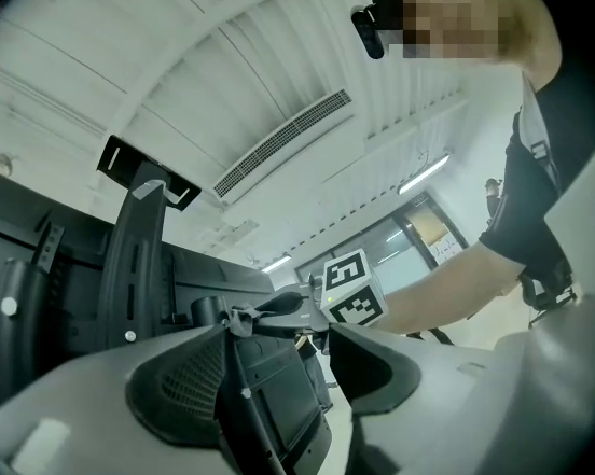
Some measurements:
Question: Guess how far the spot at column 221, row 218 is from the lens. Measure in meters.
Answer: 1.562m.

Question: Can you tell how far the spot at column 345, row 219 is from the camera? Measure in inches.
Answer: 135.3in.

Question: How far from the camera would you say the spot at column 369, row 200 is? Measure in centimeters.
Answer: 327.0cm.

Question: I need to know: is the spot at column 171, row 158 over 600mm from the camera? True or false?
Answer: True.

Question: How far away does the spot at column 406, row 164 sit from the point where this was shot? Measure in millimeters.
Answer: 2660mm.

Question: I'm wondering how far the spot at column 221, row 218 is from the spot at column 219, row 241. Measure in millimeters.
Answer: 976mm.

